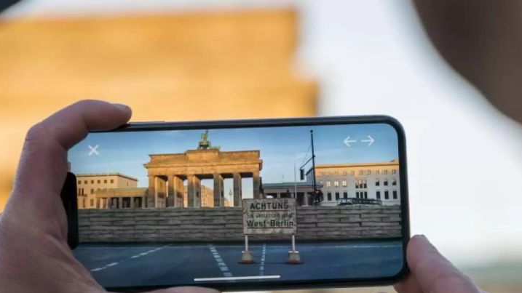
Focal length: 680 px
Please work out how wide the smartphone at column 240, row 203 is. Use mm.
69
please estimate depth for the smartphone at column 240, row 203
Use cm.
28.3
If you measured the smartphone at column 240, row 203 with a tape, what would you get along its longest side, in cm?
14.2
